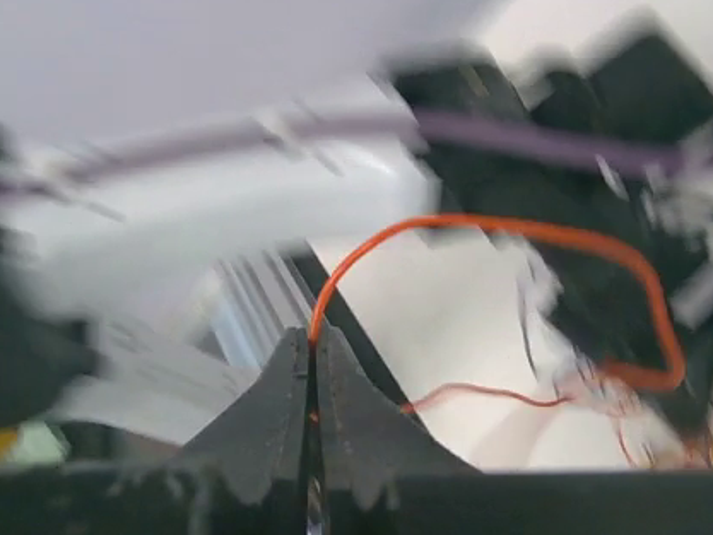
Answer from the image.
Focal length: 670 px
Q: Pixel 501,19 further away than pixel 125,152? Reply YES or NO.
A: YES
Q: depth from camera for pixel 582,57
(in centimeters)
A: Around 59.0 cm.
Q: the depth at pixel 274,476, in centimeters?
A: Looks like 7.0 cm.
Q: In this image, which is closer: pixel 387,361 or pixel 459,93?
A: Pixel 459,93 is the nearer one.
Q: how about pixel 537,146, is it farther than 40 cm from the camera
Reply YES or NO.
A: NO
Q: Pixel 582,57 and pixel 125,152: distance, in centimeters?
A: Straight line: 45.2 cm.
